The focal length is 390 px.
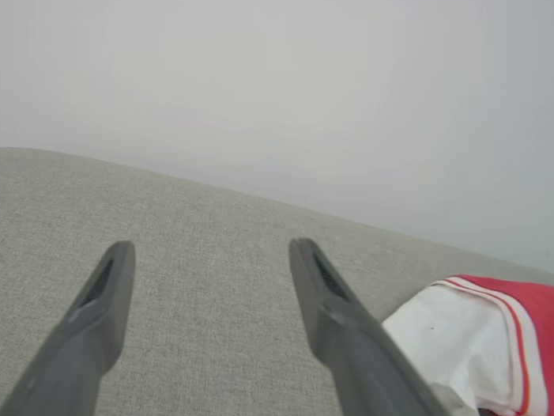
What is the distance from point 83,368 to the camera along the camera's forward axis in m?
0.066

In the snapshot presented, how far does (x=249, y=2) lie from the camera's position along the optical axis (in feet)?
1.557

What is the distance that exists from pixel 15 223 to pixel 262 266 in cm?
21.0

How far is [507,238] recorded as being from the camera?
2.371ft

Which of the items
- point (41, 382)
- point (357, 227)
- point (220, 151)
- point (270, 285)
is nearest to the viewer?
point (41, 382)

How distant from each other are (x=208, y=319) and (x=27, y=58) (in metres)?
0.453

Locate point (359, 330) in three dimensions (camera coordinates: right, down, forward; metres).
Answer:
(0.015, 0.022, 0.075)

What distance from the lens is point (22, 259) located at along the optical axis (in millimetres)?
263

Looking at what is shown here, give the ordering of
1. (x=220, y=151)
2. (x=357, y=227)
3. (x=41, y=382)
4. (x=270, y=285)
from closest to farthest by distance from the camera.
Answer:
(x=41, y=382) < (x=270, y=285) < (x=357, y=227) < (x=220, y=151)

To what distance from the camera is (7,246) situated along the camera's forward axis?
0.889 ft

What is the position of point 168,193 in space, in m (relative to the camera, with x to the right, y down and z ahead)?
(-0.113, -0.015, 0.396)

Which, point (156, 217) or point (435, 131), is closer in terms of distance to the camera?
point (156, 217)

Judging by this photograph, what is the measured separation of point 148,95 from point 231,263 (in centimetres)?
31.9

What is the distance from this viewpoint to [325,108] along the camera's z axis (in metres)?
0.561

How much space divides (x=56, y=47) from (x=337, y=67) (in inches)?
14.82

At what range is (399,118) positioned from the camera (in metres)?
0.581

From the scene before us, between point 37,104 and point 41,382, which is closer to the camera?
point 41,382

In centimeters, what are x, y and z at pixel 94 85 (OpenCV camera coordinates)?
(-25.2, -17.1, 50.2)

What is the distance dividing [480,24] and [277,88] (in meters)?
0.268

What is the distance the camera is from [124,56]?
1.603ft

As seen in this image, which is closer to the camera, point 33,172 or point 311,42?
point 33,172

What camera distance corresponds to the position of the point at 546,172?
0.658 meters
